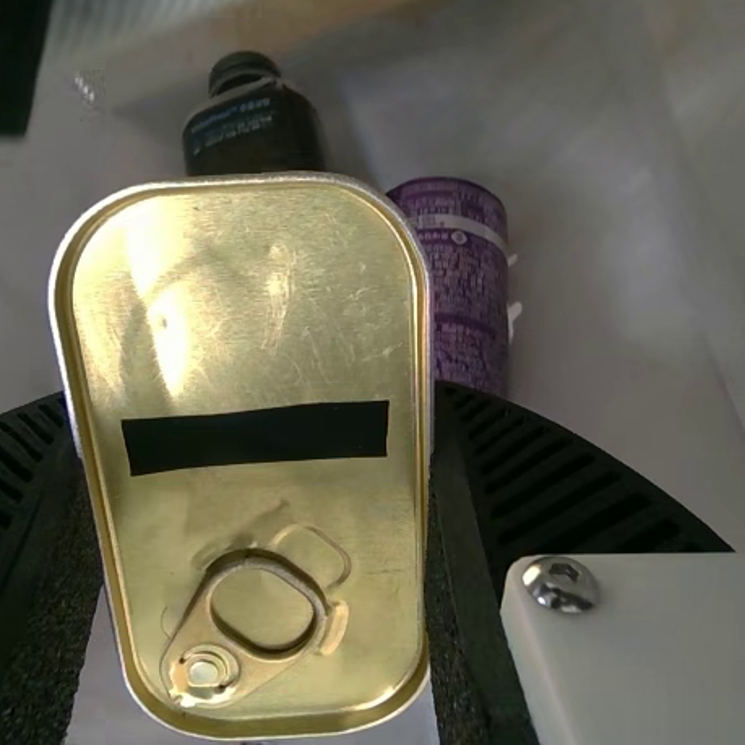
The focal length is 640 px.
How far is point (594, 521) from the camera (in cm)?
7.9
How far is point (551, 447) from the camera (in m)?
0.094
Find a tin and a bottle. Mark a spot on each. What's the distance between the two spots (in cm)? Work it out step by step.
Tin: at (247, 322), depth ≈ 9.5 cm
Bottle: at (250, 133), depth ≈ 28.0 cm
Gap across the image ≈ 9.4 cm
Depth gap = 28.0 - 9.5 = 18.5 cm
Distance = sqrt(gap across the image^2 + depth gap^2) = sqrt(9.4^2 + 18.5^2) = 20.8 cm
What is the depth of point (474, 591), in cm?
7.2
